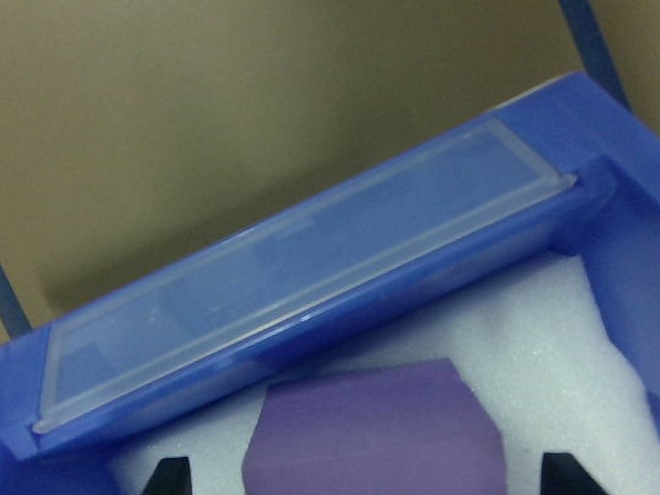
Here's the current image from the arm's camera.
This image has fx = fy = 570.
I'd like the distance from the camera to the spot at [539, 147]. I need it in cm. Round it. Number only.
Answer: 16
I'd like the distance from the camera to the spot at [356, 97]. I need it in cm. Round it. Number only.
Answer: 21
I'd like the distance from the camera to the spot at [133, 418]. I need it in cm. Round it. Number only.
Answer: 16
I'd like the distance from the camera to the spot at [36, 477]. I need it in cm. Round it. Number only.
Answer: 16
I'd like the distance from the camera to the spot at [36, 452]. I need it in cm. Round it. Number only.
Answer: 15
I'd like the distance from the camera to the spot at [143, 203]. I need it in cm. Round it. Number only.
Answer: 22
